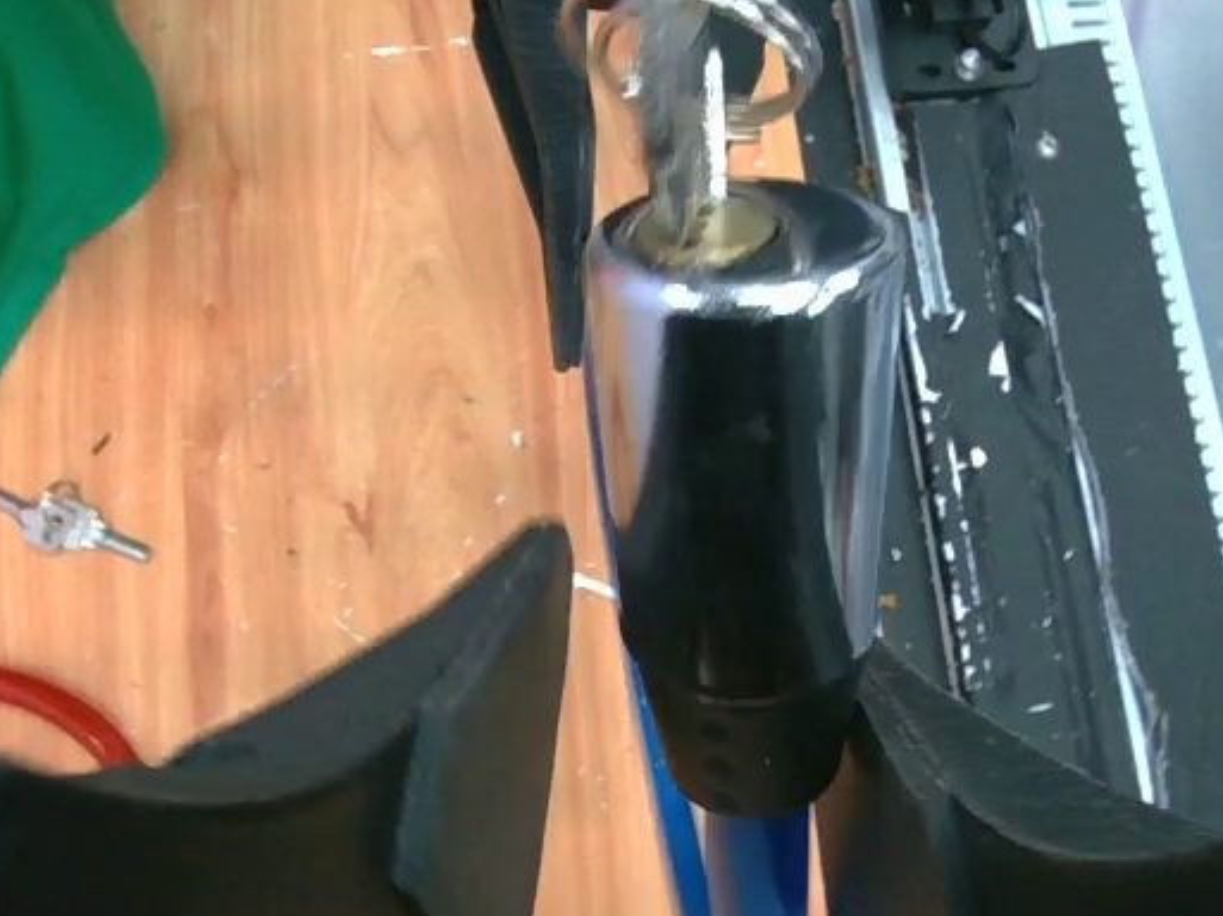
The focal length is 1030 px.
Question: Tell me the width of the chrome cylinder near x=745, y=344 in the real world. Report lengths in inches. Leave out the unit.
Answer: 1

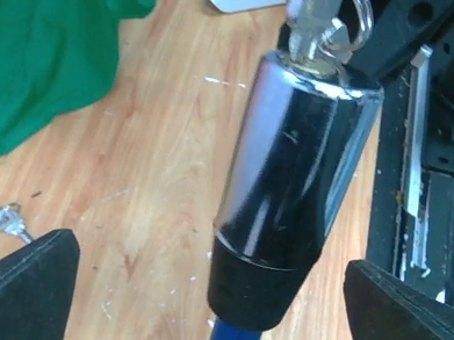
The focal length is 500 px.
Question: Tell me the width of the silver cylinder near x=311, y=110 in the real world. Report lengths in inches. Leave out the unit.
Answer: 1

